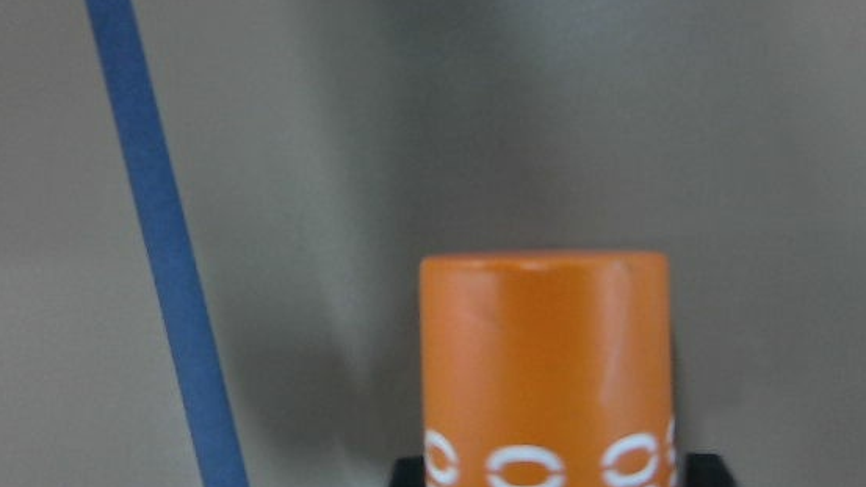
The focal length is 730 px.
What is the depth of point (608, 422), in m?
0.121
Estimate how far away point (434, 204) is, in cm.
16.6
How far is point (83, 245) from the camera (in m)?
0.166
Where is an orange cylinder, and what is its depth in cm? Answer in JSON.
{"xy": [548, 371], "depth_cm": 12.0}
